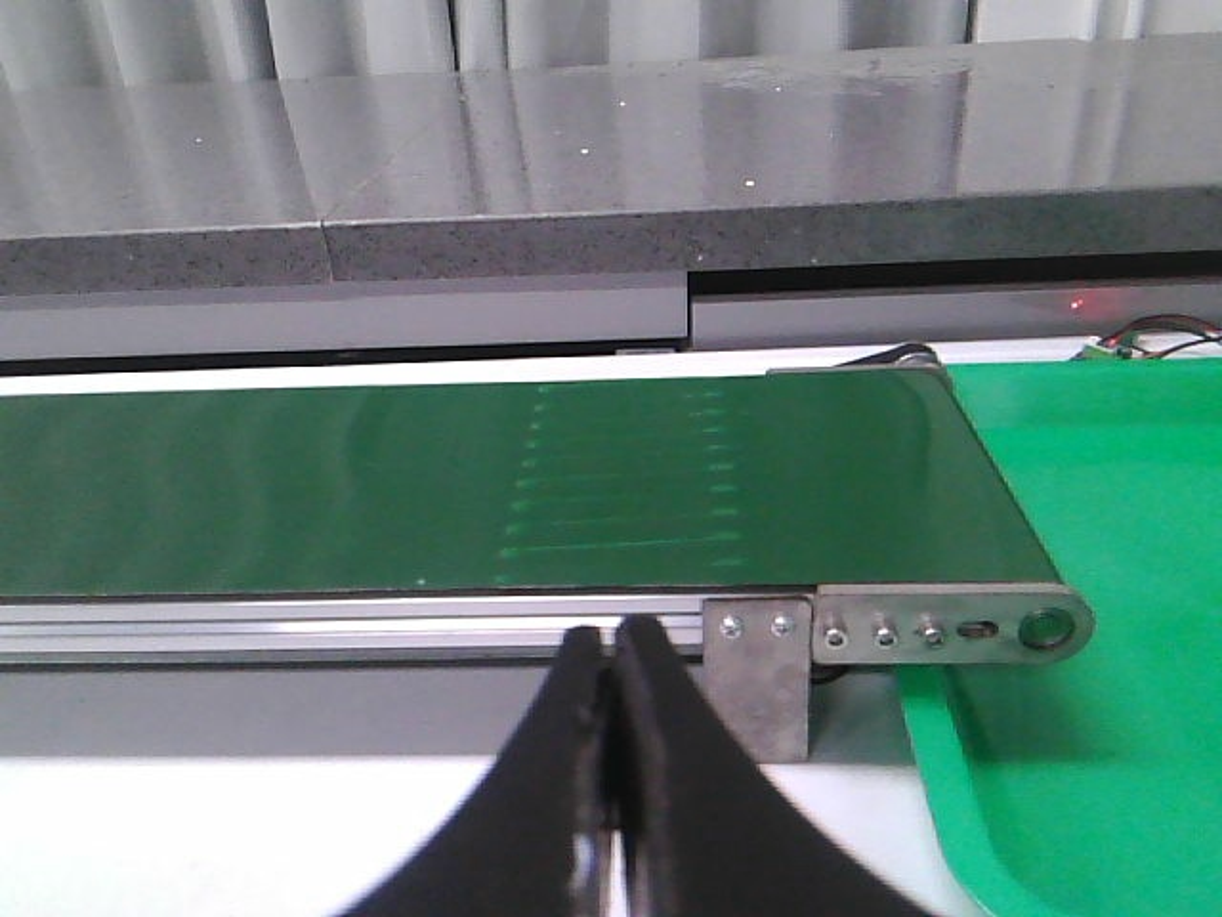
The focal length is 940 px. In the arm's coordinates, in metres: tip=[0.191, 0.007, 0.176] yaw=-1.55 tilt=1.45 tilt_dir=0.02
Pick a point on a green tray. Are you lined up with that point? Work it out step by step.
Green tray: pixel (1089, 574)
Spot straight below the gripper: below the picture
Offset right in the picture: about 0.188 m
Offset up in the picture: about 0.231 m
Picture right, in the arm's axes = (cos(yaw), sin(yaw)) = (cos(-1.55), sin(-1.55)) = (0.021, -1.000)
Picture up, in the arm's axes = (-sin(yaw), cos(yaw)) = (1.000, 0.021)
Move = offset right * picture right + offset up * picture up = 0.188 * (0.021, -1.000) + 0.231 * (1.000, 0.021) = (0.235, -0.183) m
Goal = tip + move = (0.191, 0.007) + (0.235, -0.183) = (0.426, -0.176) m
Distance to move = sqrt(0.235^2 + (-0.183)^2) = 0.298 m
Lined up (within 0.02 m)? 0.298 >= 0.02, so no
